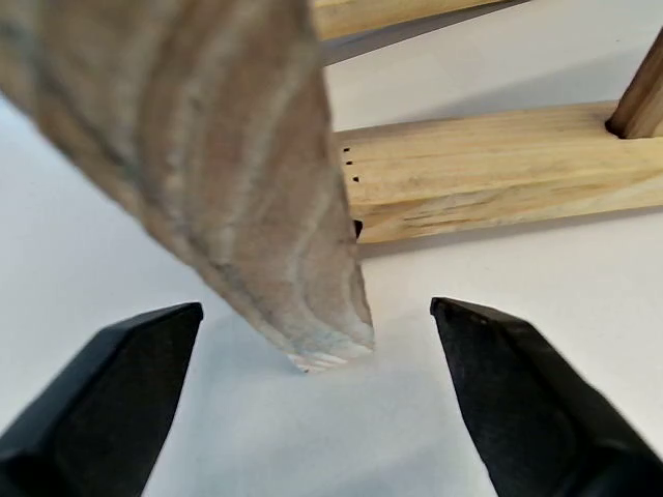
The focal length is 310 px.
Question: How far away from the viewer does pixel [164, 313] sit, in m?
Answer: 0.08 m

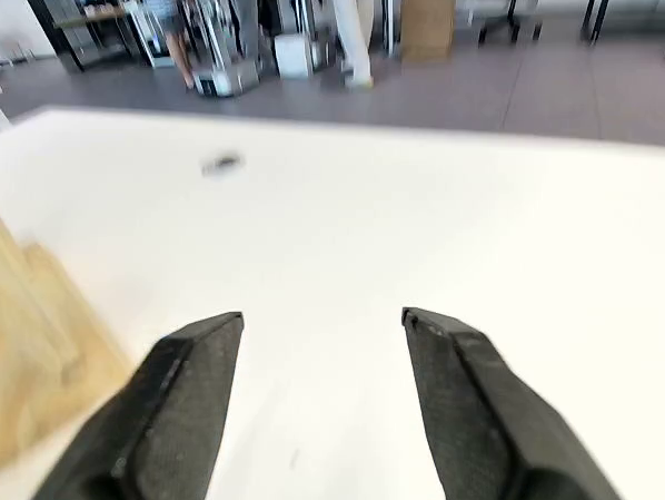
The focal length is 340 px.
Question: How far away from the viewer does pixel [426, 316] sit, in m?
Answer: 0.09 m

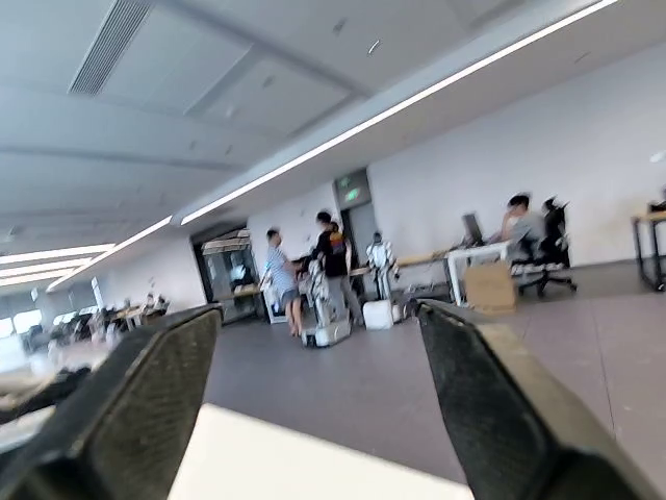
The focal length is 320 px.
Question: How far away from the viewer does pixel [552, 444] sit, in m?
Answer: 0.05 m

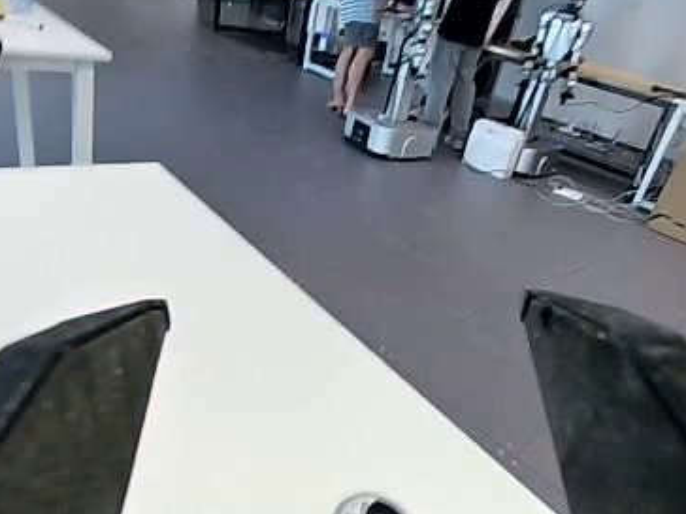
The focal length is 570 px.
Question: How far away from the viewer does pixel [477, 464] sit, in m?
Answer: 0.40 m

